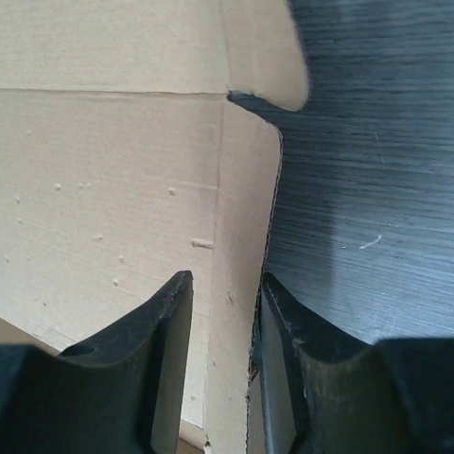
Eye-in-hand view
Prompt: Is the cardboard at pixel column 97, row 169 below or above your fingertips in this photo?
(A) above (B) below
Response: (A)

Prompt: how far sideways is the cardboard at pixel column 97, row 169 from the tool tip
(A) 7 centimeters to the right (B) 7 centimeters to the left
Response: (B)

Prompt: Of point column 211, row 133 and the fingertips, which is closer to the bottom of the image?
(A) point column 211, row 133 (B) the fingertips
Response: (B)

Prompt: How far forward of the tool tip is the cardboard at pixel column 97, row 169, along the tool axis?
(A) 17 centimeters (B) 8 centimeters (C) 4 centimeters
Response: (B)

